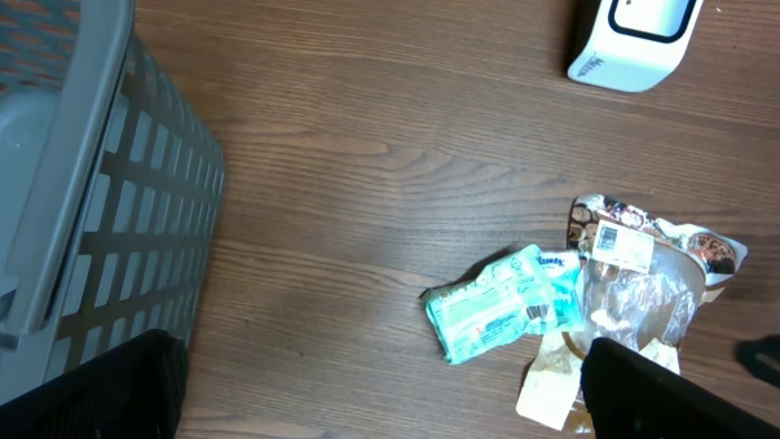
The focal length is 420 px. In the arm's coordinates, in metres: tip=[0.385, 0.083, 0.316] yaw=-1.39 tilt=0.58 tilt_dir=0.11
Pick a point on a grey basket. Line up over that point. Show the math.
Grey basket: at (83, 167)
Spot straight below the gripper: (363, 279)
Gap right in the image: about -0.101 m
Gap up in the image: about 0.051 m
Image right, in the arm's axes = (cos(yaw), sin(yaw)) = (cos(-1.39), sin(-1.39)) = (0.180, -0.984)
Image up, in the arm's axes = (-sin(yaw), cos(yaw)) = (0.984, 0.180)
Move = gap right * image right + gap up * image up = -0.101 * (0.180, -0.984) + 0.051 * (0.984, 0.180) = (0.032, 0.109) m
Target = tip + move = (0.385, 0.083) + (0.032, 0.109) = (0.417, 0.192) m
Distance to move = sqrt(0.032^2 + 0.109^2) = 0.114 m
Lined up already (within 0.02 m)? 0.114 >= 0.02, so no
